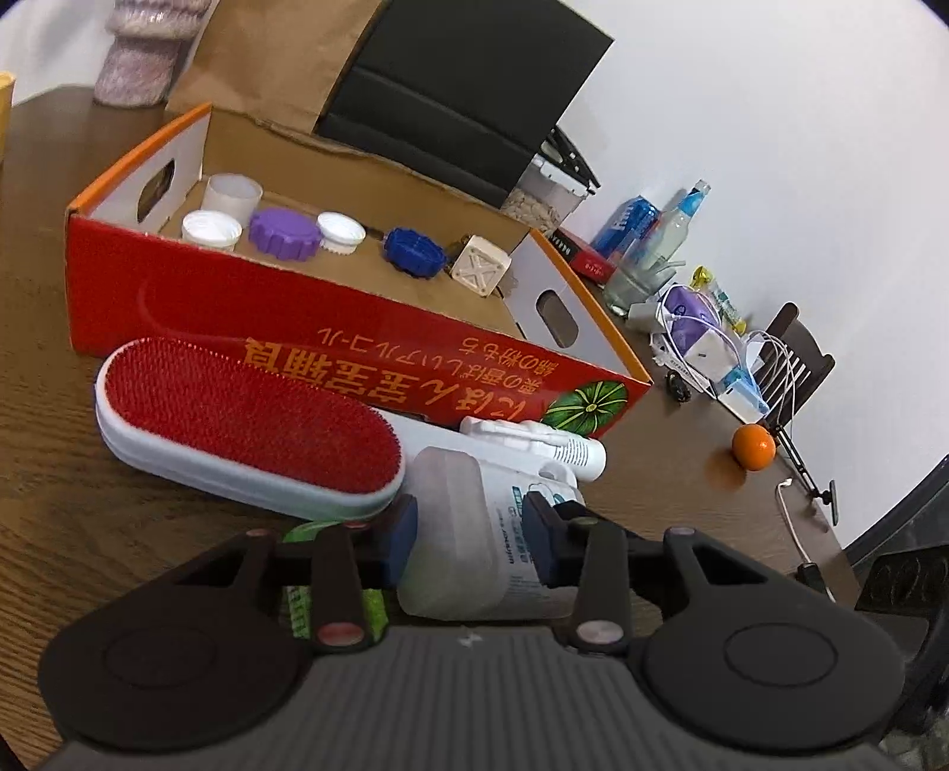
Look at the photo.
After mirroring the image top-to-bottom, which would appear higher, the orange near x=754, y=448 or the blue cap near x=414, y=252? -> The orange
Suppose you trimmed away the left half of the picture. Would most of the purple cap near x=284, y=232 remain? -> No
Which side of the image, right or left, is farther from the orange near x=754, y=448? -> Left
To drag the orange near x=754, y=448 away from the blue cap near x=414, y=252, should I pull it leftward in the picture? -> No
Is it correct to say that the lint brush near x=248, y=421 sits farther from the camera than the orange near x=754, y=448? -> No
Would the lint brush near x=248, y=421 lead if the blue cap near x=414, y=252 and the lint brush near x=248, y=421 got reeled in toward the camera together? -> Yes
